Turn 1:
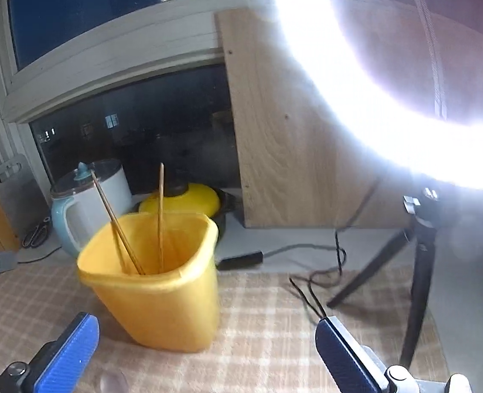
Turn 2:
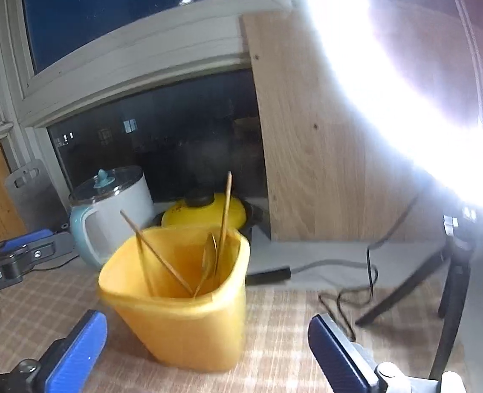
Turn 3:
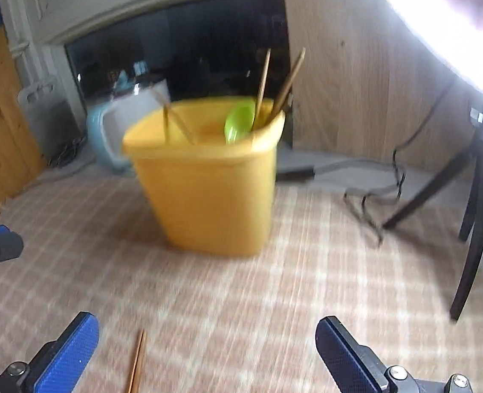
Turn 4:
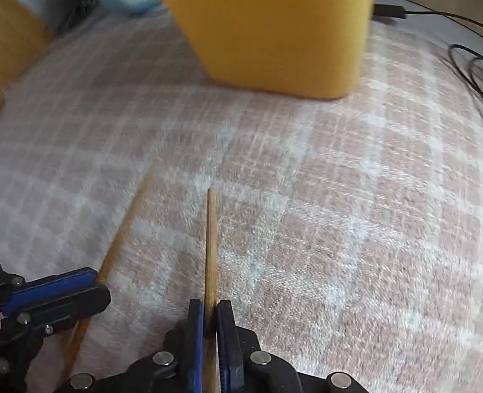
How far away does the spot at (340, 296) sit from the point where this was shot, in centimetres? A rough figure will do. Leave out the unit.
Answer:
12
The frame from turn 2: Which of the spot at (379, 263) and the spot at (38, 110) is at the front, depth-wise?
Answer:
spot at (379, 263)
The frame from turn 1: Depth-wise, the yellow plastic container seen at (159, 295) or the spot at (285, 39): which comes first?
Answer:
yellow plastic container seen at (159, 295)
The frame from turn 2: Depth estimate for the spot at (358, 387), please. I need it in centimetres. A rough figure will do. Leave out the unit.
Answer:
6
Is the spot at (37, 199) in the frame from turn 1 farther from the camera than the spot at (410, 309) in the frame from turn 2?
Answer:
yes
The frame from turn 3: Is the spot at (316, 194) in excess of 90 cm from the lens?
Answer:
no
